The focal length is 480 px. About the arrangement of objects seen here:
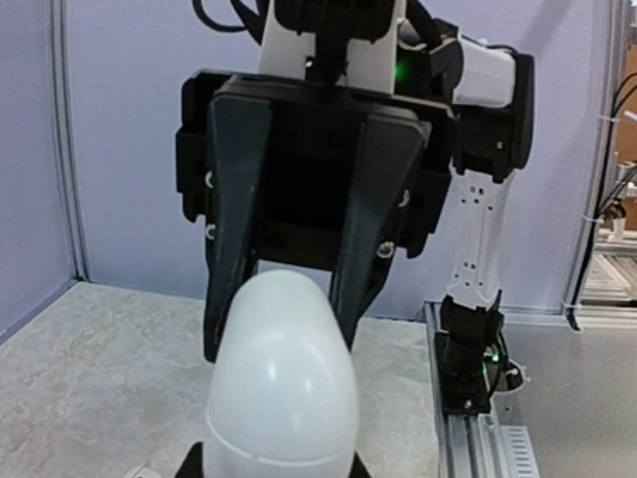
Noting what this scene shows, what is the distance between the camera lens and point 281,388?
68 millimetres

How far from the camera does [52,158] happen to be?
85.1 centimetres

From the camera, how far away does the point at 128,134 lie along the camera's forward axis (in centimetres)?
85.5

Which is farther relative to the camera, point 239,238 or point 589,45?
point 589,45

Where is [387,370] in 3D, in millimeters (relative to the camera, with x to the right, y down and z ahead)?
(106, 199, 707)

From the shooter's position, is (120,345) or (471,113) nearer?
(471,113)

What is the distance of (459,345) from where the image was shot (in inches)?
26.03

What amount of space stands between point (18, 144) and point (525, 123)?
32.16 inches

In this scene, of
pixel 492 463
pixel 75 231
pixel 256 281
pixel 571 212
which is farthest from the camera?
pixel 75 231

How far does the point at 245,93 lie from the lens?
0.151m

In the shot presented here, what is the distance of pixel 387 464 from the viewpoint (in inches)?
20.85

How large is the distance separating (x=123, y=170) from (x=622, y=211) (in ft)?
4.157

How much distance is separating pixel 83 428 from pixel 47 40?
2.356ft

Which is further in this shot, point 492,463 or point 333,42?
point 492,463

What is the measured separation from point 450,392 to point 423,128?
57.4 centimetres

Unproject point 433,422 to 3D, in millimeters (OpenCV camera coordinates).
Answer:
(158, 245, 601)

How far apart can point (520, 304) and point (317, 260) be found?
80.5 centimetres

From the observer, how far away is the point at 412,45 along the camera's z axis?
25.5 cm

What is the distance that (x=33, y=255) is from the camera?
81.6 centimetres

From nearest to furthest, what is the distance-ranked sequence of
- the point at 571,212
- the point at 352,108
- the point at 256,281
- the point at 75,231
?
1. the point at 256,281
2. the point at 352,108
3. the point at 571,212
4. the point at 75,231

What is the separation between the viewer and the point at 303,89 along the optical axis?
16.1 centimetres

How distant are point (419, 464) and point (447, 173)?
1.532 ft

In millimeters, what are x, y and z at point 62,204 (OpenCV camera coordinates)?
(-535, -69, 903)
